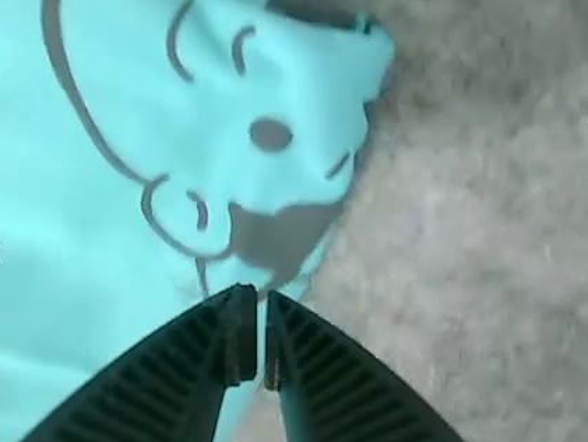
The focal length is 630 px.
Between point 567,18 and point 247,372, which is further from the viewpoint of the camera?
point 567,18

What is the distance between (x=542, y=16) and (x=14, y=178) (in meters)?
0.141

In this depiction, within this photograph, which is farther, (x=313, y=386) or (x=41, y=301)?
(x=41, y=301)

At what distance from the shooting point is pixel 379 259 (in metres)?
0.188

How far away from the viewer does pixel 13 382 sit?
0.212 meters

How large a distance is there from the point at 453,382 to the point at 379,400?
0.403ft

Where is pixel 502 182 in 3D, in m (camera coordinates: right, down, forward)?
(0.057, -0.011, 0.173)

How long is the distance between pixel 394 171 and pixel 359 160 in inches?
0.41

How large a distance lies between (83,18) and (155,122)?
0.095 ft

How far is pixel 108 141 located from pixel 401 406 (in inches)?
3.89

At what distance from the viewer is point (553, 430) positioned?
0.222 m

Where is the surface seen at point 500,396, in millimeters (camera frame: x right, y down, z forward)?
(70, 59, 215)

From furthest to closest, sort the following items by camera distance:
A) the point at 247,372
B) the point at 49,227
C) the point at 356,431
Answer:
the point at 49,227 → the point at 247,372 → the point at 356,431

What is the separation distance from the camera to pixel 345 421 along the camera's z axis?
96mm

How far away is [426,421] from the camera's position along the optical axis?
94 mm

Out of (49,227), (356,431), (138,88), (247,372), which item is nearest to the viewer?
(356,431)

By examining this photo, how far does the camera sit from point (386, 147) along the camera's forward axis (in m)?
0.169

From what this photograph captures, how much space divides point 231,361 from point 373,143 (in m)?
0.076

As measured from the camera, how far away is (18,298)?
0.637ft

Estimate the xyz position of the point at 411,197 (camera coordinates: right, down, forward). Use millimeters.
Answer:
(33, -6, 177)

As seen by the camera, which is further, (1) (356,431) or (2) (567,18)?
(2) (567,18)

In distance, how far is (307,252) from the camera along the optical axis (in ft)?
0.564

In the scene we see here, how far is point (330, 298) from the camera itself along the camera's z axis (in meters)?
0.196
